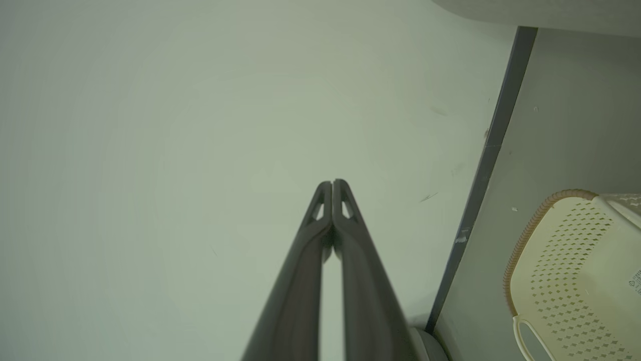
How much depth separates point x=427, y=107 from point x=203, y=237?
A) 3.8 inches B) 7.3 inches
A
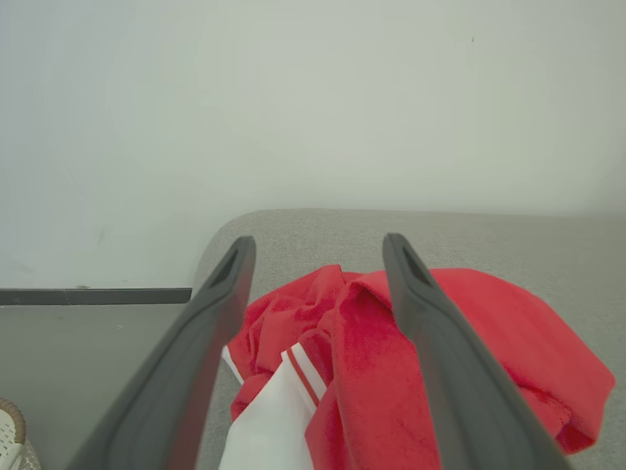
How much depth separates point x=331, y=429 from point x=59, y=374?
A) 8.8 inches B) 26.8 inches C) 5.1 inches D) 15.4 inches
D
